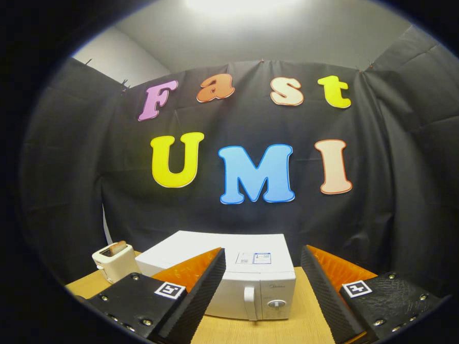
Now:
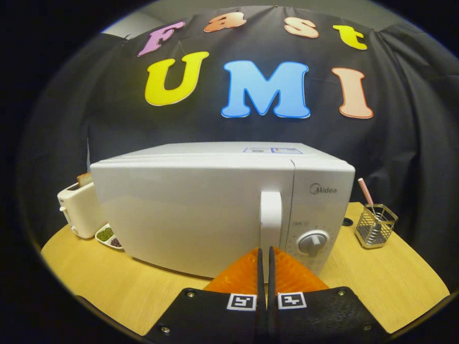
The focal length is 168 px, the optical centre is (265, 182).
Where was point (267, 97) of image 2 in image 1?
[257, 185]
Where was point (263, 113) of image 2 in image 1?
[254, 200]
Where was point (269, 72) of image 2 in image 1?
[258, 158]
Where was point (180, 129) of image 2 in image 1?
[188, 209]
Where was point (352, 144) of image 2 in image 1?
[331, 217]
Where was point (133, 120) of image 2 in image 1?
[145, 194]
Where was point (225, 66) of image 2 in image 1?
[220, 153]
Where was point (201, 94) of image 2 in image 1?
[201, 176]
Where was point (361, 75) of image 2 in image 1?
[342, 144]
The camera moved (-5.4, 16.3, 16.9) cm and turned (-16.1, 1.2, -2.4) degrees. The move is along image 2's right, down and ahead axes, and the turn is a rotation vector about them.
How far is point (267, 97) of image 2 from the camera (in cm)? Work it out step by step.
In image 1: (257, 185)
Lens distortion: too large to triangulate
Estimated depth ≈ 55.3 cm
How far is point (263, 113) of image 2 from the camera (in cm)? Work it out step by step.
In image 1: (254, 200)
Lens distortion: too large to triangulate
Estimated depth ≈ 57.1 cm
